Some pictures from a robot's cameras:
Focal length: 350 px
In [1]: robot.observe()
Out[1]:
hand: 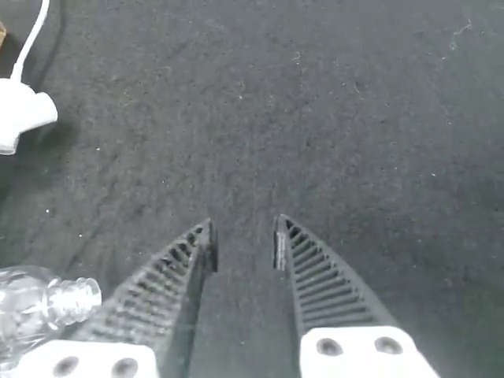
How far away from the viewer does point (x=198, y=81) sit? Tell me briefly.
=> I'd say 233mm.
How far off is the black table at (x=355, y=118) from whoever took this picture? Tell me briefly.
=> 219mm from the camera.
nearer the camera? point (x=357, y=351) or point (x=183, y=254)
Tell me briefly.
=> Point (x=357, y=351).
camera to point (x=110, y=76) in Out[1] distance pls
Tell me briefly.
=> Its depth is about 238mm.
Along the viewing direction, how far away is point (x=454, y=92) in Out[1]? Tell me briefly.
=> I'd estimate 223mm.
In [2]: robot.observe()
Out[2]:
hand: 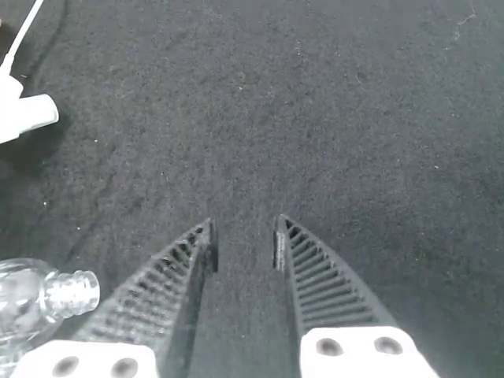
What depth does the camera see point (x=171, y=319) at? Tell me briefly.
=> The camera is 93mm from point (x=171, y=319).
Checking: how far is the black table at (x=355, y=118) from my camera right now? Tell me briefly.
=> I'd estimate 213mm.
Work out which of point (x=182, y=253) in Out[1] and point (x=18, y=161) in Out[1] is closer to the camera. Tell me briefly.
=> The closer one is point (x=182, y=253) in Out[1].
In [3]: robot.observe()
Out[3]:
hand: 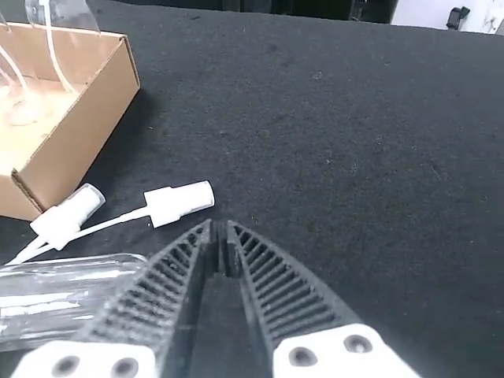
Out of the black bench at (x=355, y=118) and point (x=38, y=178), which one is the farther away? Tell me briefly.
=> The black bench at (x=355, y=118) sits farther back.
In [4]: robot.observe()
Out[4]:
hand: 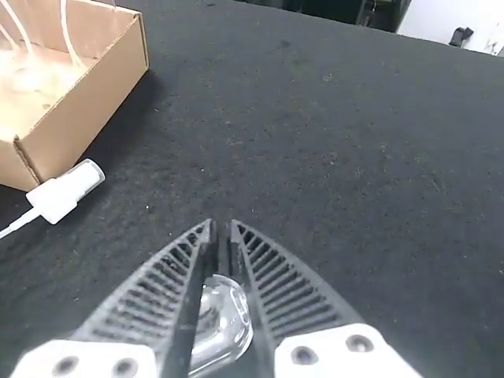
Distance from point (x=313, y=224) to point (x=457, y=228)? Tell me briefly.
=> Looks like 94mm.
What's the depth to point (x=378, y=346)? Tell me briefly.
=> Close to 79mm.
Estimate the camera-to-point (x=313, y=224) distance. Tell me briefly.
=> That's 225mm.
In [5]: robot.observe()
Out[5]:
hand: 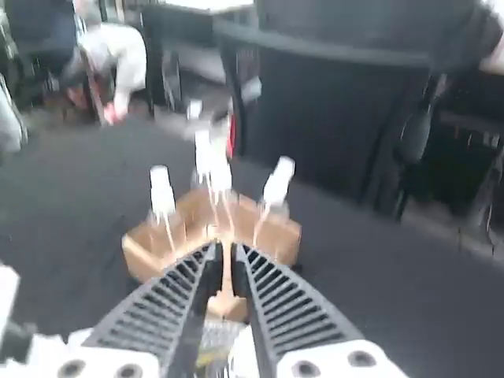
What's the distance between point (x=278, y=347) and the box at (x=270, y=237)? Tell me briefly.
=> Straight line: 369mm.
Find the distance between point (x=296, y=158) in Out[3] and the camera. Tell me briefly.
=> 260mm.
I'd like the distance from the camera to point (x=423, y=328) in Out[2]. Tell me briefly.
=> Depth: 171mm.
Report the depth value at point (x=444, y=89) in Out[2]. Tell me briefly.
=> Close to 218mm.
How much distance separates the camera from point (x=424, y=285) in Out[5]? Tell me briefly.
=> 411mm from the camera.
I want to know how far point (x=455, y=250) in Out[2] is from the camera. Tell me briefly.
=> It's about 184mm away.
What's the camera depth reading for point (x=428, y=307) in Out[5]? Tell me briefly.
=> Looks like 391mm.
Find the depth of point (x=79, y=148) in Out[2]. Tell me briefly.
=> The camera is 213mm from point (x=79, y=148) in Out[2].
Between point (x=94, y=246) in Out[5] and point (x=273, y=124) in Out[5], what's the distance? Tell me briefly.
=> About 436mm, straight-line.
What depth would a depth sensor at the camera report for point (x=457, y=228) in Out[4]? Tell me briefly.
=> Roughly 231mm from the viewpoint.
